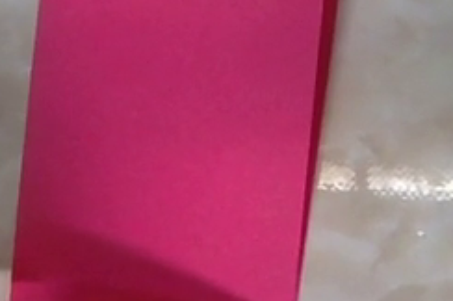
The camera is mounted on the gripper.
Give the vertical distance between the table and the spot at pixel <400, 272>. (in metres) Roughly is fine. 0.00 meters
